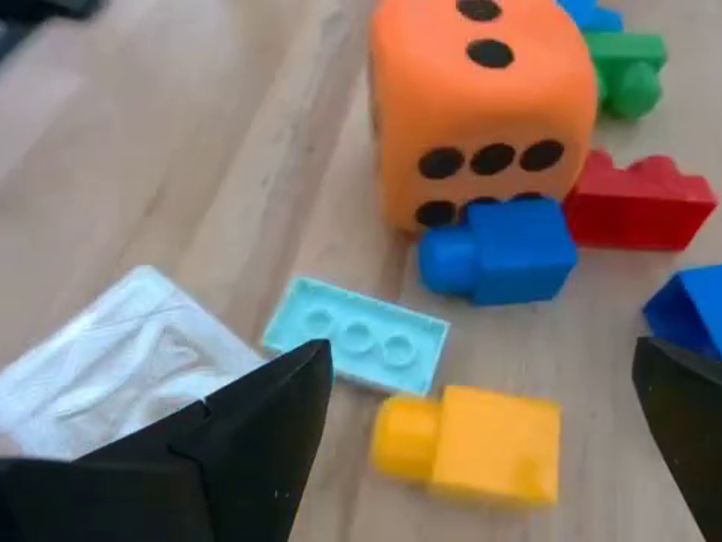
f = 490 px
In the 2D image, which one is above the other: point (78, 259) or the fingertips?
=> point (78, 259)
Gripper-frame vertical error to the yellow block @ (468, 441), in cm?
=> 4.5 down
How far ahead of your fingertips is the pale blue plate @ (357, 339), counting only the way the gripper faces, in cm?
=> 6.8
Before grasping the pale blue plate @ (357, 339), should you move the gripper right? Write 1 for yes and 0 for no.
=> 0
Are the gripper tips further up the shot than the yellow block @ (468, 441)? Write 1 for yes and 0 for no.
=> 1
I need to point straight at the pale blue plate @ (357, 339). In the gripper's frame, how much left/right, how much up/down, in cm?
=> 4.0 to the left, 3.3 down
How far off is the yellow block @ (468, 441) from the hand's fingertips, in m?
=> 0.052
